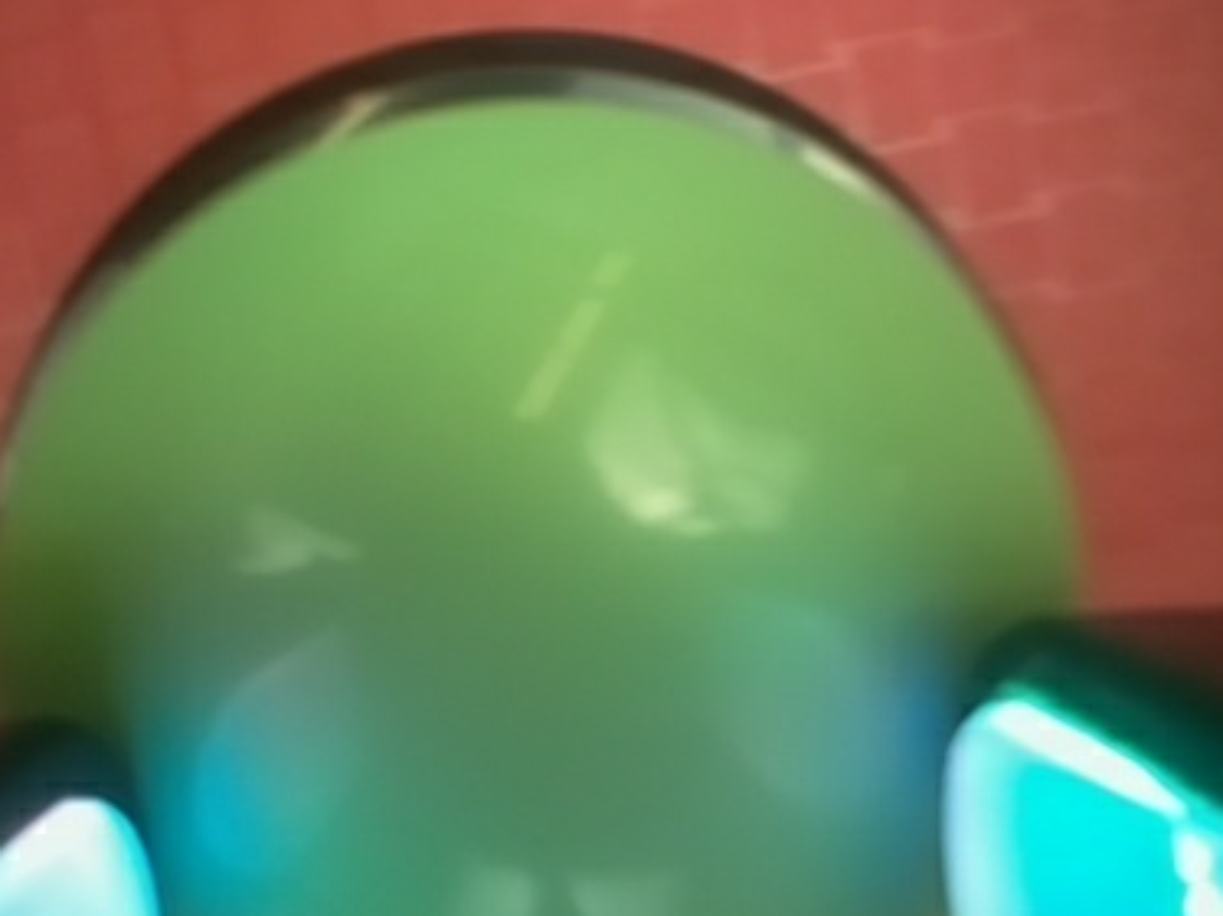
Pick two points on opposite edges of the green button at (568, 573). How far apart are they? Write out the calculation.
True span ≈ 5.9 cm
Endpoints: (153, 807), (1000, 332)
Apparent span = √((1000 − 153)² + (807 − 332)²) = 971 px
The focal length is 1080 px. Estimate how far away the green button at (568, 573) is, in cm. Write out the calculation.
Distance from the camera = focal length × true span / apparent span = 1080 × 5.9 / 971 = 6.6 cm
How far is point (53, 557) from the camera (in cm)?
6.4
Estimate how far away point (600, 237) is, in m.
0.063
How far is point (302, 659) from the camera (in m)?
0.064
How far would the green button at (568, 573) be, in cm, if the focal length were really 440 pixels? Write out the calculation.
Distance from the camera = focal length × true span / apparent span = 440 × 5.9 / 971 = 2.7 cm
